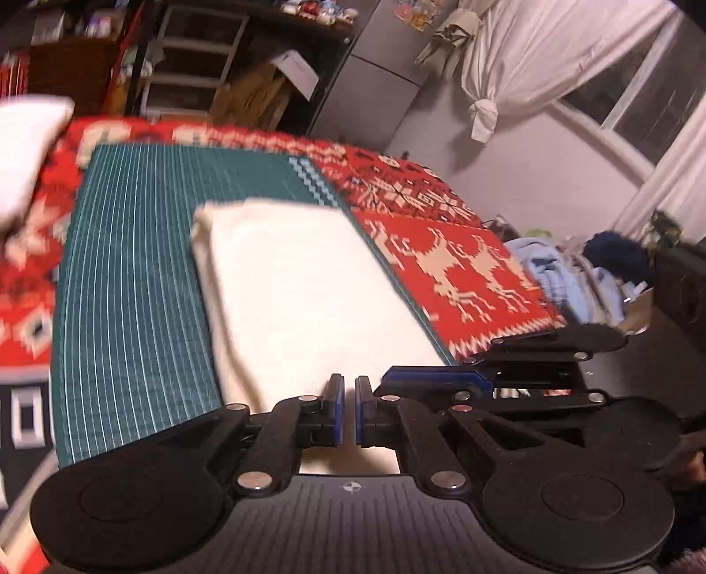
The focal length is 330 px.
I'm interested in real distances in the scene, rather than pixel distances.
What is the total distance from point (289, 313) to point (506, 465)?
0.139 metres

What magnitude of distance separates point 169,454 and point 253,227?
168mm

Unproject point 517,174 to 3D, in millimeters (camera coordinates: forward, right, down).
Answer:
(1261, 741, -604)

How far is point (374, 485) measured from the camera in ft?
0.198

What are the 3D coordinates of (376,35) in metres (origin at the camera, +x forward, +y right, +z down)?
(1.160, 0.110, -1.301)

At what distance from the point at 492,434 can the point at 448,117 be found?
1.807 meters

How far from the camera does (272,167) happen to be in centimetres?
37.3

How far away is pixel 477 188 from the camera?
144.8cm

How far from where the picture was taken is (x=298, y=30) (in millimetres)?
1146

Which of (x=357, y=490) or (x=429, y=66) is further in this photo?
(x=429, y=66)

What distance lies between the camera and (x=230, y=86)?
1340 mm

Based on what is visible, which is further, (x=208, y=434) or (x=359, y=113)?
(x=359, y=113)

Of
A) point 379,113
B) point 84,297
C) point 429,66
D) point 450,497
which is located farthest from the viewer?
point 379,113

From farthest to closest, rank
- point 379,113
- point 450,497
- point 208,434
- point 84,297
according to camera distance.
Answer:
point 379,113, point 84,297, point 208,434, point 450,497

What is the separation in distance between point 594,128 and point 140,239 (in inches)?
59.58

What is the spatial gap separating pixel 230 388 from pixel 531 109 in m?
1.554

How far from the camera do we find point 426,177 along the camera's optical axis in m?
0.614

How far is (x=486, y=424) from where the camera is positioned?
8.3 cm

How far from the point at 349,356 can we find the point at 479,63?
165.4cm

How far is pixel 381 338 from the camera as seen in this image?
199 mm

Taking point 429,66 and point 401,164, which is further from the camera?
point 429,66

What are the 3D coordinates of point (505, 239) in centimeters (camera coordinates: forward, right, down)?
(132.7, 67.4, -30.5)

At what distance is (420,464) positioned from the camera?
0.213ft
